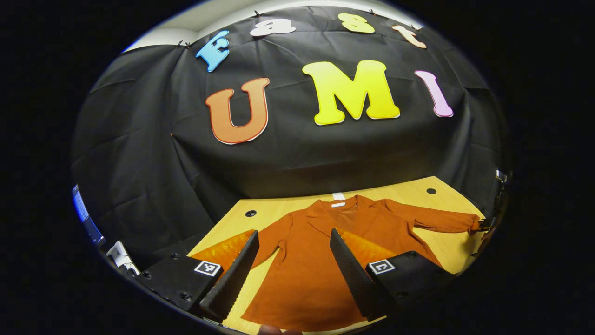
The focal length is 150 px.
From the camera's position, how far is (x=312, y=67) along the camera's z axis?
17.39 inches

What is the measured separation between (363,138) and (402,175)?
0.953 feet

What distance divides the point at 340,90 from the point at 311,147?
27.7 cm

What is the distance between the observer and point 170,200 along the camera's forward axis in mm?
574

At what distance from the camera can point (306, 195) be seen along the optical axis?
69.4 cm

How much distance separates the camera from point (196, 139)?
616mm

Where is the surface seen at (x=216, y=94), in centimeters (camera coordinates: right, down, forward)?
(-37.4, -41.0, 54.3)

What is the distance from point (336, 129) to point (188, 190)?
81.7 centimetres

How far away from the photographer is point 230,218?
0.612 meters

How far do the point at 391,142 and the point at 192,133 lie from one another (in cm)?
91.8

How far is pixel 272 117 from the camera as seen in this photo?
54.4 cm

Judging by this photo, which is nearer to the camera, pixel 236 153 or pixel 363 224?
pixel 363 224

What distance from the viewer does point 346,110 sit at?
0.488 metres

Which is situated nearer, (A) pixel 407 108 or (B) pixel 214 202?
(A) pixel 407 108

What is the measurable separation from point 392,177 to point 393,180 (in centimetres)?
2.0

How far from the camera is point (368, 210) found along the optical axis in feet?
1.559

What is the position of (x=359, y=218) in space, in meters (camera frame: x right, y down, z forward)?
(0.216, 0.184, 0.450)

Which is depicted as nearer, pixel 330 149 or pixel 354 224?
pixel 354 224

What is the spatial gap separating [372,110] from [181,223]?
1.098 m

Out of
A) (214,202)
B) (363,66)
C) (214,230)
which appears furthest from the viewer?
(214,202)

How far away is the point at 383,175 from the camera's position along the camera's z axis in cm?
57.1

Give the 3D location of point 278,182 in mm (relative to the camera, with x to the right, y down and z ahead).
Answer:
(-79, 59, 669)

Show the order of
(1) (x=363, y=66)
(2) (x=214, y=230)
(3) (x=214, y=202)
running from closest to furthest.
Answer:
(1) (x=363, y=66) < (2) (x=214, y=230) < (3) (x=214, y=202)
